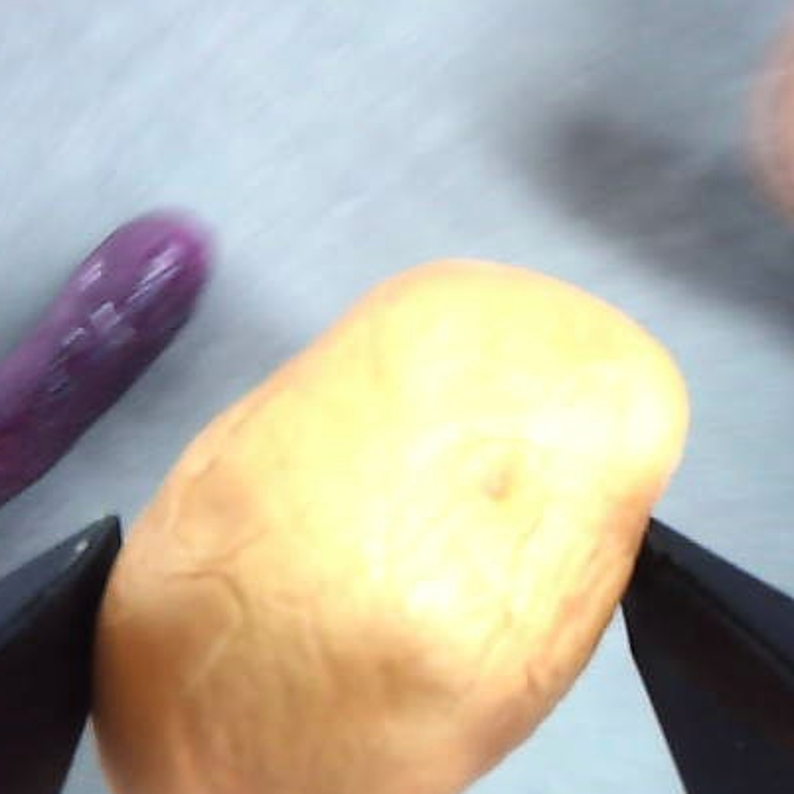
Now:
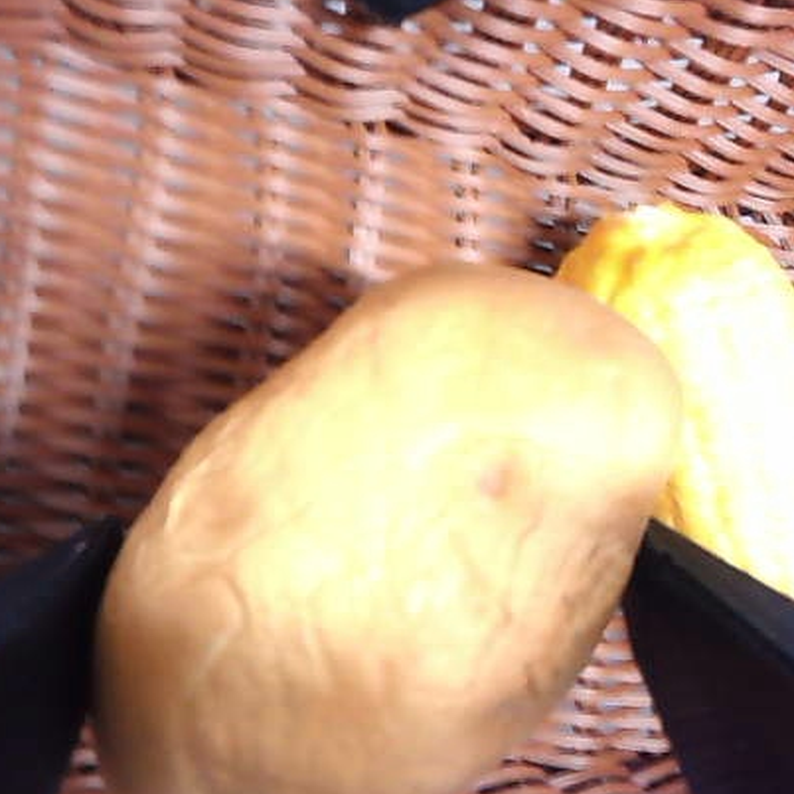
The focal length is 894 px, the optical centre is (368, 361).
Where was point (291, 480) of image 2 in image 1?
moved
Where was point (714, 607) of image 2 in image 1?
on the gripper
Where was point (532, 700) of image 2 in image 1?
moved
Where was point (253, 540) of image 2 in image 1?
moved
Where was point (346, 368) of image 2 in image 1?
moved
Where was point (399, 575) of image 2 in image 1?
moved
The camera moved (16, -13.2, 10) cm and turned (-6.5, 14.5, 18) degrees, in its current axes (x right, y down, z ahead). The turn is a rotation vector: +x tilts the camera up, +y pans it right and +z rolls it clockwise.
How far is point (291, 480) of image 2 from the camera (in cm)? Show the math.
In image 1: it moved, so can't triangulate
Depth ≈ 9.9 cm
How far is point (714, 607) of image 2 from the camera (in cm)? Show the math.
In image 1: it moves with the camera, so can't triangulate
Depth ≈ 10.3 cm
